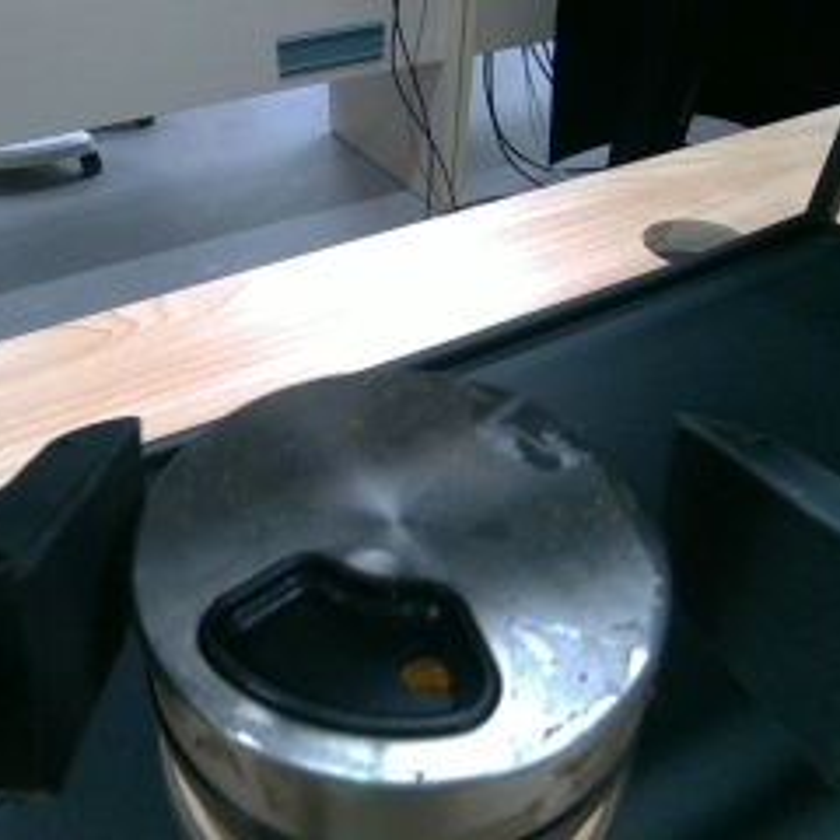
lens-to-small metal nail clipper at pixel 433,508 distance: small metal nail clipper not visible
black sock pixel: no black sock visible
